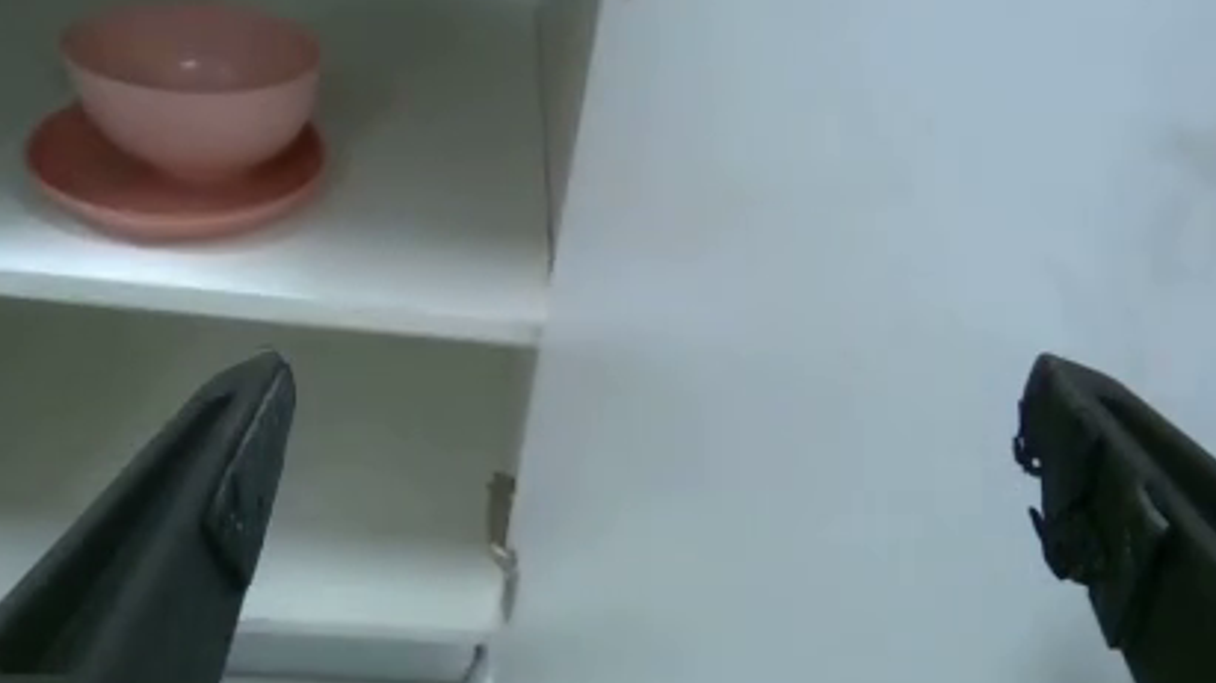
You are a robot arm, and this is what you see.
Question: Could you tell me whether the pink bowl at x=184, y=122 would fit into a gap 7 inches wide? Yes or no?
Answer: Yes

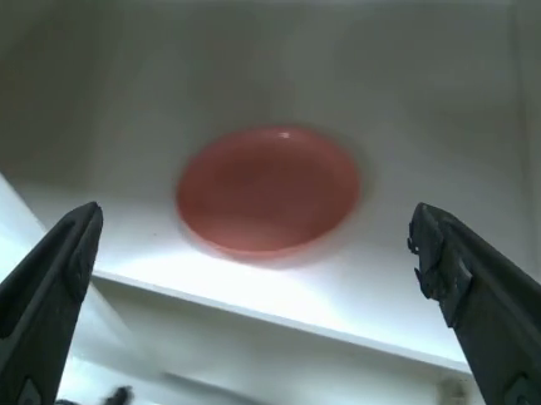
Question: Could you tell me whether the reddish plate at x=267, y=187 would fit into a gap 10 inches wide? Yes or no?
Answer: Yes

